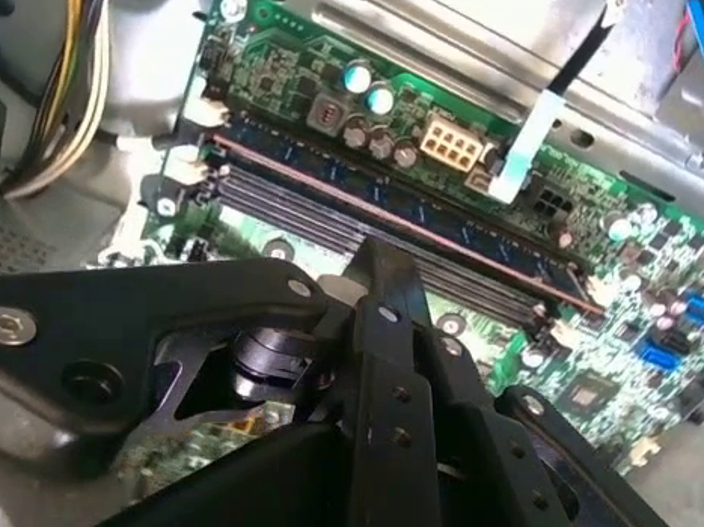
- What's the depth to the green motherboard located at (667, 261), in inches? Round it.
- 9 in
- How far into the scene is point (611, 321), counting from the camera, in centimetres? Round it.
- 24 cm
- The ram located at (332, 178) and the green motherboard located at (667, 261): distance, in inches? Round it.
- 5 in
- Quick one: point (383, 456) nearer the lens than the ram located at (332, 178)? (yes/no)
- yes
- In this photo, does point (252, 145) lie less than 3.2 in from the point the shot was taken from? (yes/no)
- no
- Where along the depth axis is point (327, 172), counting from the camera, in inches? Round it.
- 7 in
